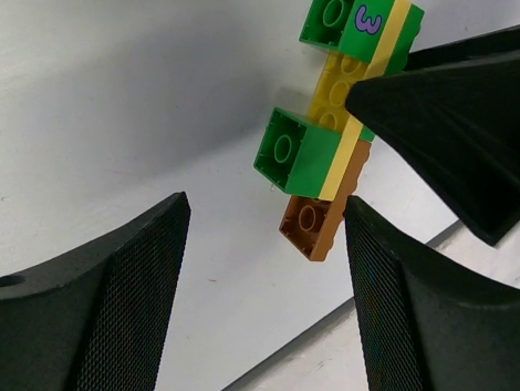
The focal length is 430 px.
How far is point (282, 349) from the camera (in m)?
0.267
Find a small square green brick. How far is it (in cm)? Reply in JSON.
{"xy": [297, 152], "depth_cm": 18.6}
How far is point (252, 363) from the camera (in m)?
0.257
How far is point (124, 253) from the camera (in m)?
0.094
